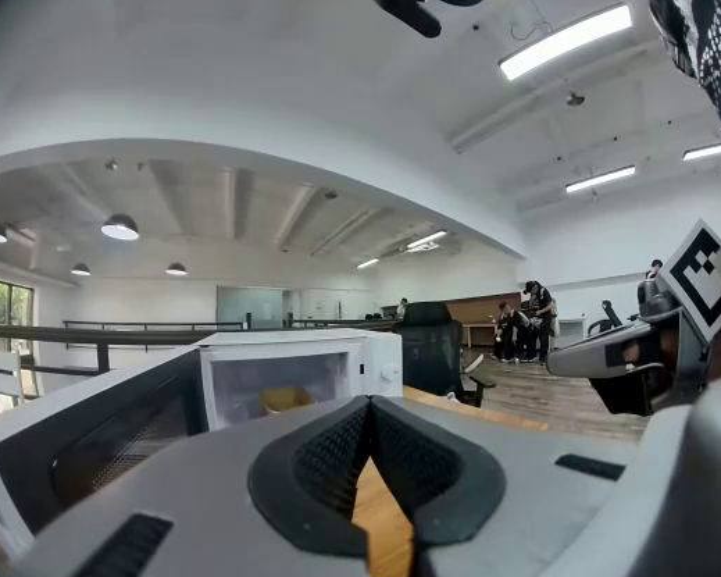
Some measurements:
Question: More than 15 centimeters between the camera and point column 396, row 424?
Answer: No.

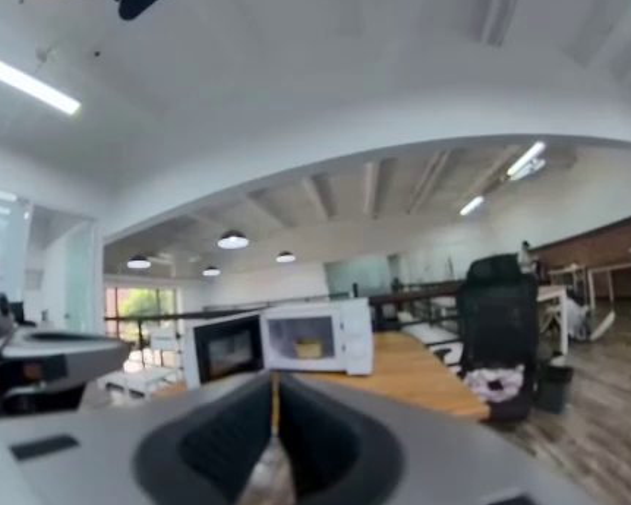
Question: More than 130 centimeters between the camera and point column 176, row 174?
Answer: Yes.

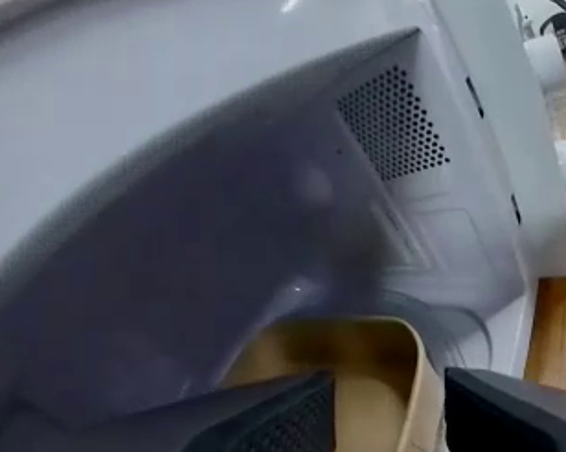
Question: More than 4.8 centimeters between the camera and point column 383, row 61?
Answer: Yes.

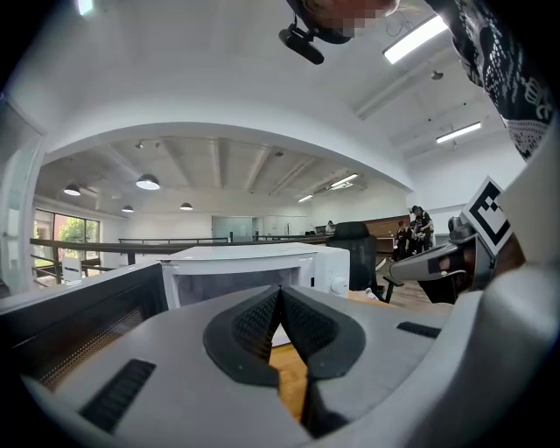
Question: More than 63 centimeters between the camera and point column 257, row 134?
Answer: Yes.

